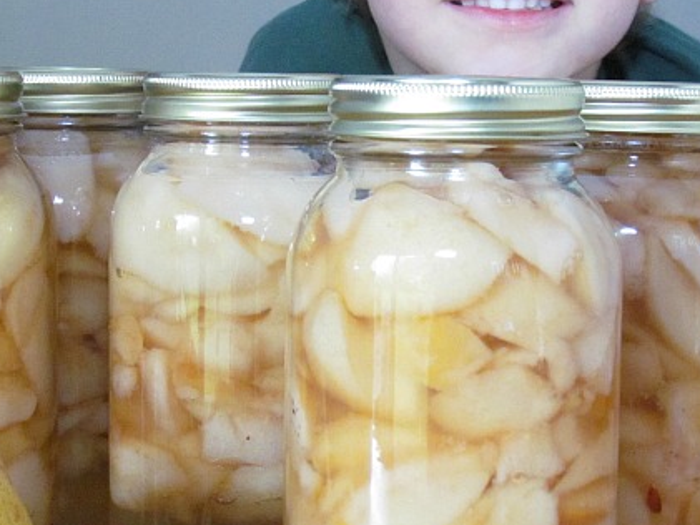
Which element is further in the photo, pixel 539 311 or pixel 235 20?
pixel 235 20

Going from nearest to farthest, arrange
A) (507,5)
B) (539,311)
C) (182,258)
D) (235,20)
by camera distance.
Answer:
(539,311), (182,258), (507,5), (235,20)

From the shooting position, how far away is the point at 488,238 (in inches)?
23.8

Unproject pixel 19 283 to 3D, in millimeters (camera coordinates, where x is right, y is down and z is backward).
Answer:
(-138, 9, -734)

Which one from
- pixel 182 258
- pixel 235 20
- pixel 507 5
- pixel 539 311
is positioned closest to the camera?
pixel 539 311

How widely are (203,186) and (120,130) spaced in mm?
115

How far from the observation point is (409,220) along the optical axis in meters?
0.61

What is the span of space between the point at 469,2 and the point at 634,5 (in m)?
0.10

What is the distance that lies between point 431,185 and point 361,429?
9 centimetres

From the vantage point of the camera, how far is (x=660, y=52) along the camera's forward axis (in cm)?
132

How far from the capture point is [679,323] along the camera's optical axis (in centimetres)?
72

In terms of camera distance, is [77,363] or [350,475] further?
[77,363]

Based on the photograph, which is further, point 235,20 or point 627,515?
point 235,20

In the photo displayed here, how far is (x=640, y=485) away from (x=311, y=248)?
0.19 meters

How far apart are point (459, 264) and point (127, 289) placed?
7.2 inches

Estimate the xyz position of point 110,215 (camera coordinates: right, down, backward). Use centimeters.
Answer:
(-11, -2, -80)

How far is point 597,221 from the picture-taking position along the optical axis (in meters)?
0.64

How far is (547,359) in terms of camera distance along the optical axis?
0.61m

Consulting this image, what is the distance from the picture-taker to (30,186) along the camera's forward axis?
75 cm

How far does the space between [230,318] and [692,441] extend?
20 cm

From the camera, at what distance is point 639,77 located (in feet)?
4.36

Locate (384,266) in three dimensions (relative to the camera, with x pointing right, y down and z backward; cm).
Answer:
(1, 0, -60)

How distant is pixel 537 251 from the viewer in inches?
24.0
